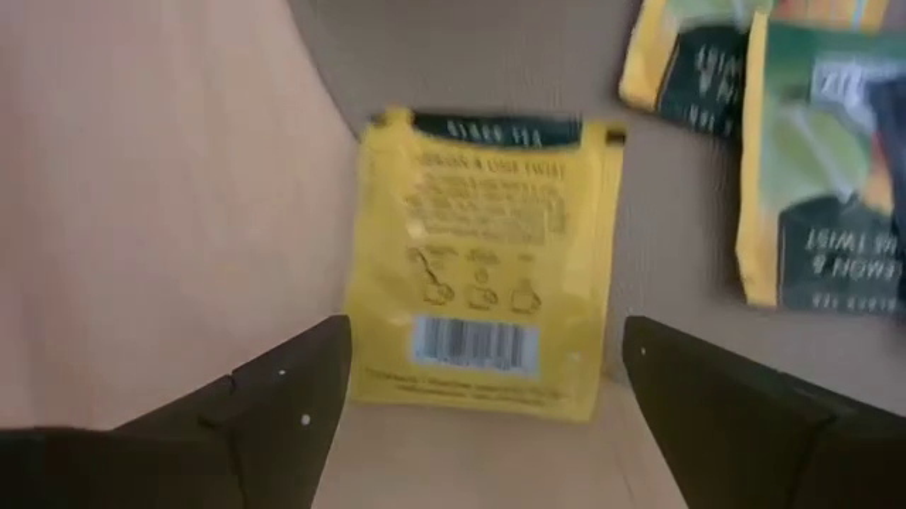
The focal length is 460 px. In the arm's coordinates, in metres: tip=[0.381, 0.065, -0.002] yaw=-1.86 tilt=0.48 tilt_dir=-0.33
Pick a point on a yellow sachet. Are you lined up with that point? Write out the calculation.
Yellow sachet: at (479, 283)
Spot straight below the gripper: (491, 334)
Gap right in the picture ≈ -0.004 m
Gap up in the picture ≈ 0.012 m
Picture right, in the arm's axes = (cos(yaw), sin(yaw)) = (cos(-1.86), sin(-1.86)) = (-0.285, -0.958)
Picture up, in the arm's axes = (-sin(yaw), cos(yaw)) = (0.958, -0.285)
Move = gap right × picture right + gap up × picture up = -0.004 × (-0.285, -0.958) + 0.012 × (0.958, -0.285) = (0.013, 0.000) m
New position = tip + move = (0.381, 0.065) + (0.013, 0.000) = (0.394, 0.065) m
Length of the move = √(0.013² + 0.000²) = 0.013 m
Lined up (within 0.02 m)? 0.013 < 0.02, so yes
